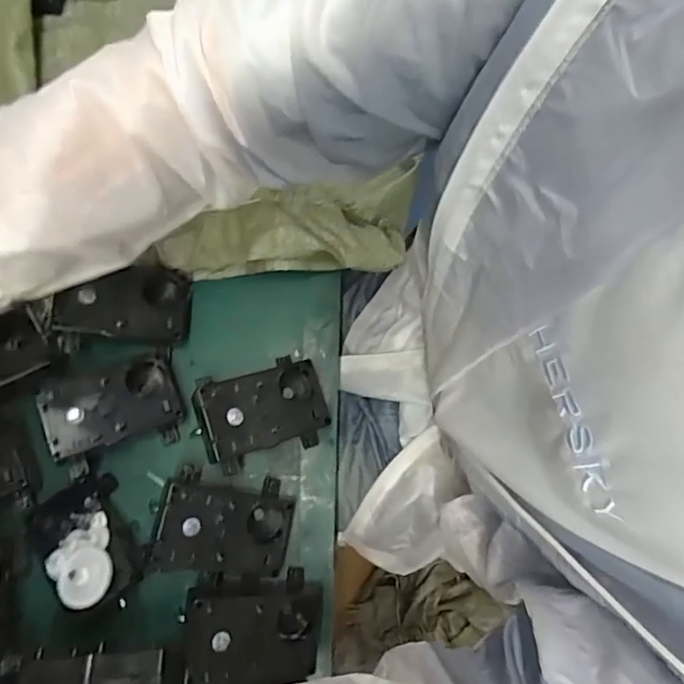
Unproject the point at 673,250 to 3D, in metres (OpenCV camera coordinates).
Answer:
(0.125, -0.034, 0.198)

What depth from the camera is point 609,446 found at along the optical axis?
252 millimetres

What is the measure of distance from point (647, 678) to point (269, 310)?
1.223ft

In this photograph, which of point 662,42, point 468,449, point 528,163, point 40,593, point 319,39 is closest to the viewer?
point 662,42

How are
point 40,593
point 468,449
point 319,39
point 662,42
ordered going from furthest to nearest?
point 40,593 > point 468,449 > point 319,39 > point 662,42

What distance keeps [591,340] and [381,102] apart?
0.162 meters

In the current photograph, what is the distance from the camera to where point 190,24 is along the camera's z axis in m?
0.299

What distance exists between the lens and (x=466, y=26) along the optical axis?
235mm

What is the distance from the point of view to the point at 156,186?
319mm

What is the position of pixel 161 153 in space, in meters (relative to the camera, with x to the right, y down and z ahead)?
(-0.106, -0.111, 0.309)

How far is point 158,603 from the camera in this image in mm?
427

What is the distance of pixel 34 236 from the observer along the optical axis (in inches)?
11.12

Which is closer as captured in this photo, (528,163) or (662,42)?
(662,42)

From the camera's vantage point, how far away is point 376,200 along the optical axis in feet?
1.570

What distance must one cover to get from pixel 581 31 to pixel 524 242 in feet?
0.292

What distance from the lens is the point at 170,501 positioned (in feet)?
1.271

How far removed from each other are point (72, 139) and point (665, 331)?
0.296 meters

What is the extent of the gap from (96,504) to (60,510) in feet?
0.104

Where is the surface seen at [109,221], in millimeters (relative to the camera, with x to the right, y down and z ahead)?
(-137, -71, 311)

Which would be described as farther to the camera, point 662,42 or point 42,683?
point 42,683

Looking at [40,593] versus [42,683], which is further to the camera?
[40,593]

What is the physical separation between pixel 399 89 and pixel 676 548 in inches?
9.93

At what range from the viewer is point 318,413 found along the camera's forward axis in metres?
0.436
